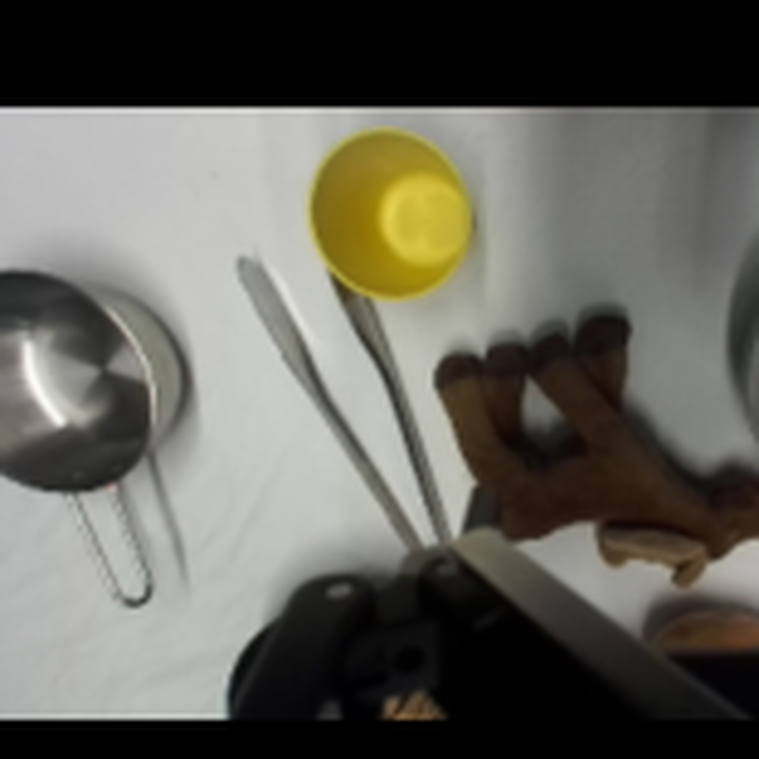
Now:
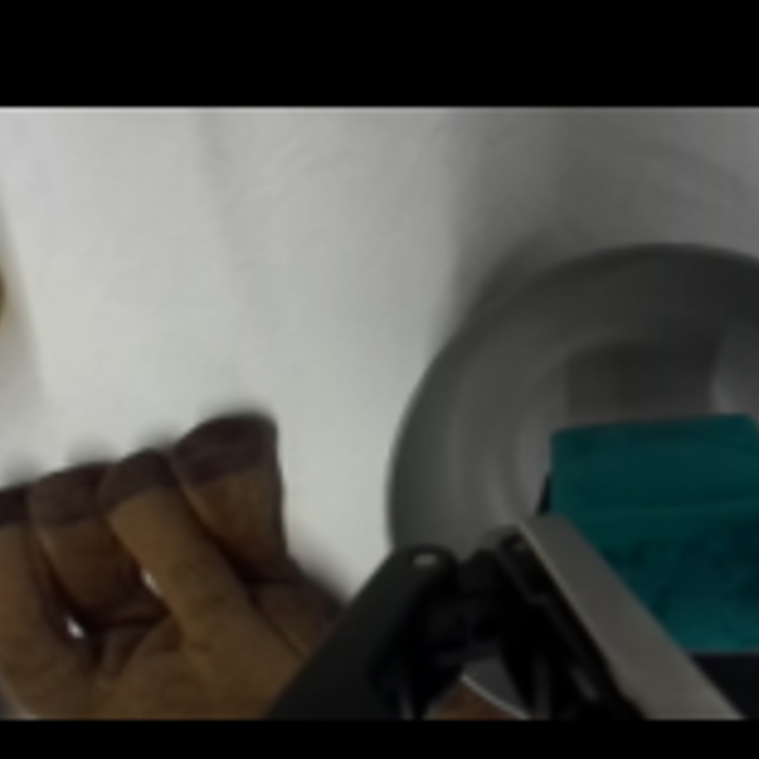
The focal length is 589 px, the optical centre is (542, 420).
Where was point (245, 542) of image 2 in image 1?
[615, 395]
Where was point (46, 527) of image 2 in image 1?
[491, 379]
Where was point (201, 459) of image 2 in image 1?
[596, 339]
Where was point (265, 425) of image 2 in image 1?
[624, 323]
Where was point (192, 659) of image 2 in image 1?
[597, 459]
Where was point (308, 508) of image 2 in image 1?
[640, 380]
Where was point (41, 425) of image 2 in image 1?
[479, 318]
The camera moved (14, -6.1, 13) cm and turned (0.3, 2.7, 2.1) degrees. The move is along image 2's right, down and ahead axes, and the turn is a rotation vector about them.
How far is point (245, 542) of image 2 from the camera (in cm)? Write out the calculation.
Match in image 1: (615, 395)
Lens distortion: small
Without the rotation = (615, 395) rotated by (-0.3, -2.7, -2.1) degrees = (586, 396)
Disparity in x = 586 - 245 = 341 px
Pixels from centre = 586 - 542 = 44 px
Depth = (focal length · move right - pixels from centre · move ahead) / disparity = (589 · 14 - 44 · 13) / 341 = (8246 - 572) / 341 = 7674 / 341 = 22.5 cm
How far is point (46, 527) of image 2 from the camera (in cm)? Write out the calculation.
Match in image 1: (491, 379)
Lens distortion: small
Without the rotation = (491, 379) rotated by (-0.3, -2.7, -2.1) degrees = (462, 384)
Disparity in x = 462 - 46 = 416 px
Pixels from centre = 462 - 542 = -80 px
Depth = (focal length · move right - pixels from centre · move ahead) / disparity = (589 · 14 - (-80) · 13) / 416 = (8246 - (-1040)) / 416 = 9286 / 416 = 22.3 cm
